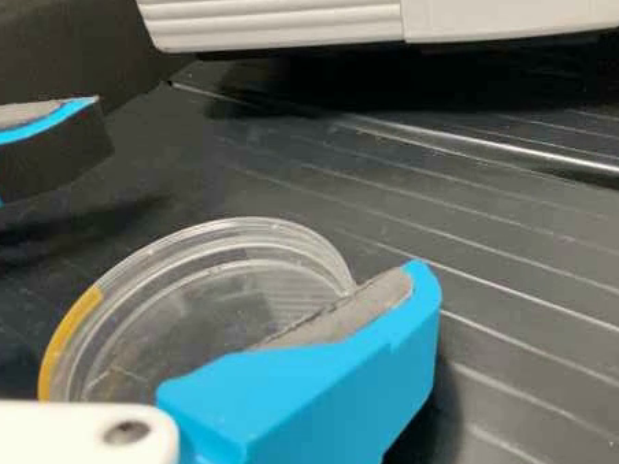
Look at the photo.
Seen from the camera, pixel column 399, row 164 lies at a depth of 25 centimeters.
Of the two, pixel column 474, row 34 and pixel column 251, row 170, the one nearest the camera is pixel column 474, row 34.
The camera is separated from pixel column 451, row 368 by 17 centimeters.
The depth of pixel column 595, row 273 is 19 centimeters.
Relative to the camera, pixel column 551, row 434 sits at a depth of 15 centimeters.
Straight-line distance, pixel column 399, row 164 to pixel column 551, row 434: 13 centimeters.
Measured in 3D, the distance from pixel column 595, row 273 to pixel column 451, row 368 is 6 centimeters.
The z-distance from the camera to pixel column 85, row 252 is 26 centimeters.
